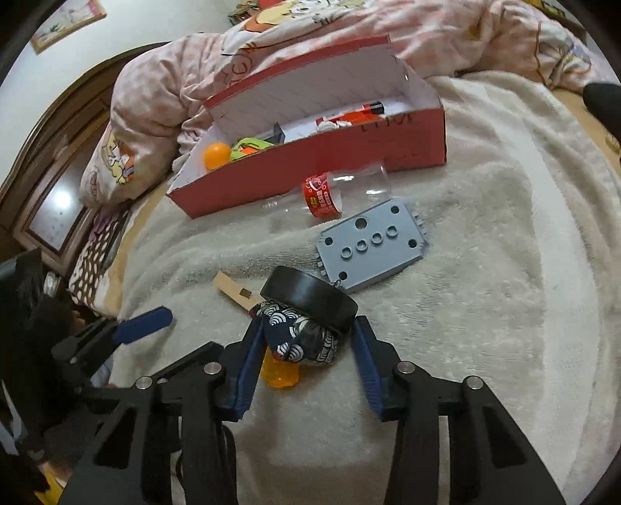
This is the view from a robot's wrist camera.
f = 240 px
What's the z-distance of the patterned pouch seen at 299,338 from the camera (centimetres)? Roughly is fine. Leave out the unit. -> 10
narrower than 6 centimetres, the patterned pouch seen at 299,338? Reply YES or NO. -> YES.
